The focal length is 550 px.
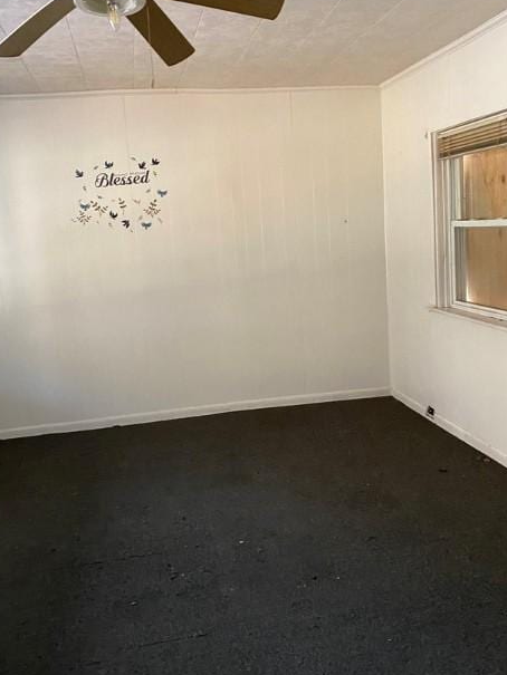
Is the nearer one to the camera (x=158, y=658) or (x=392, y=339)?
(x=158, y=658)

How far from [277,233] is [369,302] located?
0.96m

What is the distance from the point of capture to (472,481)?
3097mm

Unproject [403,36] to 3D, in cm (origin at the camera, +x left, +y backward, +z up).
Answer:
(-86, -307, 173)

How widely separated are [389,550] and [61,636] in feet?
4.58

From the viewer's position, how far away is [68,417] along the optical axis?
4.33 m

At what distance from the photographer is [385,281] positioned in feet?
14.9

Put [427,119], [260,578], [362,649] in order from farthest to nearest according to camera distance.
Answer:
1. [427,119]
2. [260,578]
3. [362,649]

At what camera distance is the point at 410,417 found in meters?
4.13

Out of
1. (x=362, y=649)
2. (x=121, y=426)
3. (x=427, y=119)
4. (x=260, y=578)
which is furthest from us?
(x=121, y=426)

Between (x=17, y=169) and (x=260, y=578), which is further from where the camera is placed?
(x=17, y=169)

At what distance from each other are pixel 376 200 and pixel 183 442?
7.92 feet

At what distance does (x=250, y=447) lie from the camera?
380cm

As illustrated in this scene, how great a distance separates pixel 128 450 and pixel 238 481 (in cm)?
97

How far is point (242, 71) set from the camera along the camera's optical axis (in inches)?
143

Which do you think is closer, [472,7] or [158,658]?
[158,658]

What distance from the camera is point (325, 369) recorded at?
460cm

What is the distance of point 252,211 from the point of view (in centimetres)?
429

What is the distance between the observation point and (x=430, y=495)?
299cm

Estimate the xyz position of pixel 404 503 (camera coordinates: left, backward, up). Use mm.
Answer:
(-790, -2940, -864)

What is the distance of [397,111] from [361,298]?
147 cm

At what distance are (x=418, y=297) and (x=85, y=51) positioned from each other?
8.96ft

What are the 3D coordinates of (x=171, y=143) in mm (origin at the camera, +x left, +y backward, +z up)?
(617, -4102, 1465)
